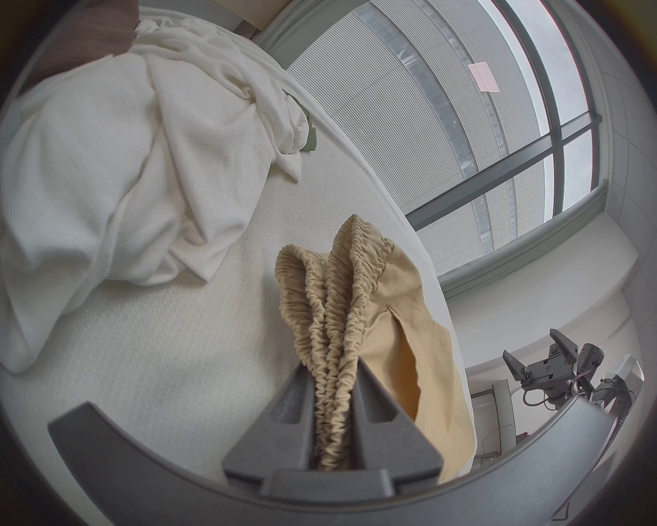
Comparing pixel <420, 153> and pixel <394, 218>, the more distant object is pixel <420, 153>.
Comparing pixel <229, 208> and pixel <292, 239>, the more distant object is pixel <292, 239>.
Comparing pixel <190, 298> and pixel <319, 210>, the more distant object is pixel <319, 210>.
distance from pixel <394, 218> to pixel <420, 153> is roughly 27.9 inches
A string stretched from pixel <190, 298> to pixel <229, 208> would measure 1.6 inches.
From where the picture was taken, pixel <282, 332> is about 3.5 inches away.
